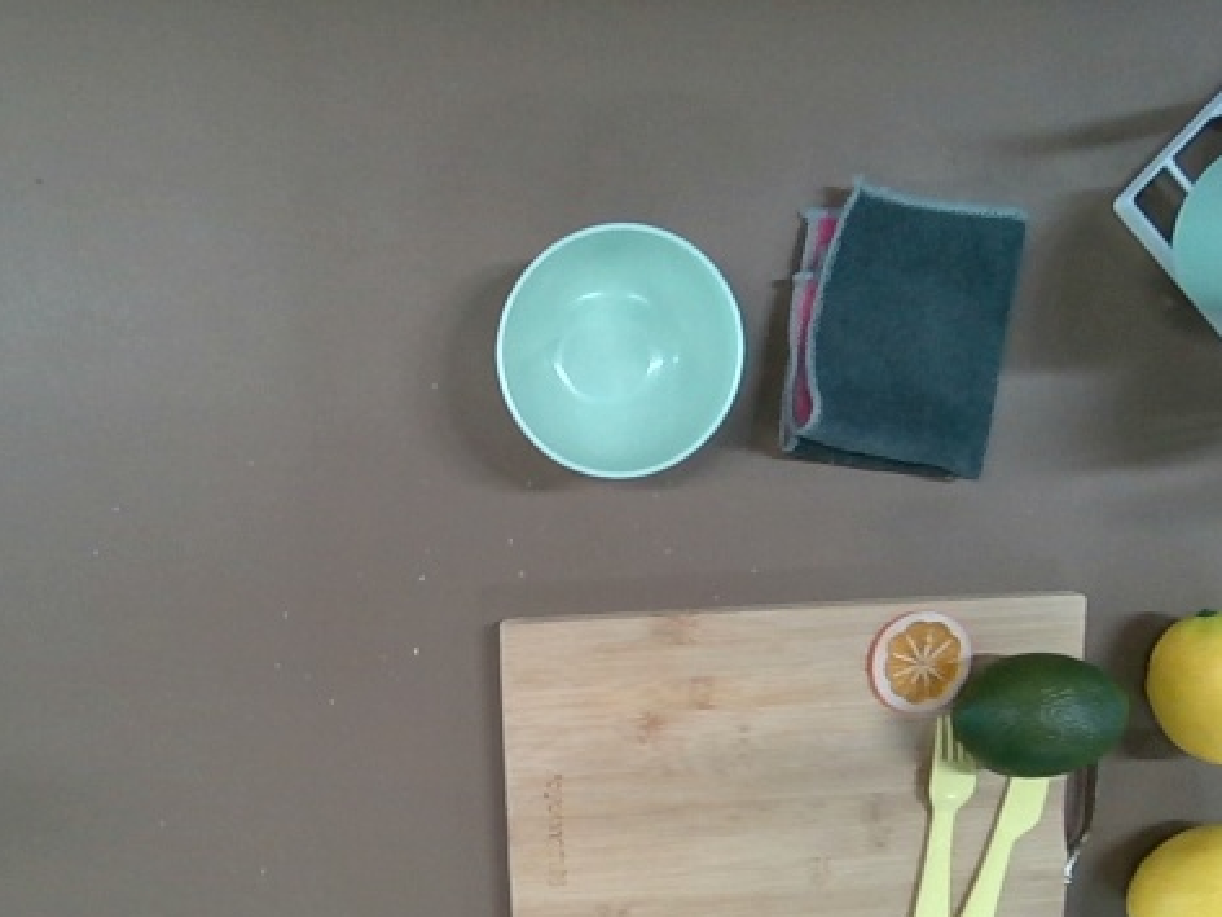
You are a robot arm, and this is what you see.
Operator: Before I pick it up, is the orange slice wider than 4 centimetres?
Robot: Yes
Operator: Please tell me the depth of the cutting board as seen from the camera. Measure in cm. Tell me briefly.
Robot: Seen from the camera, the cutting board lies at a depth of 56.4 centimetres.
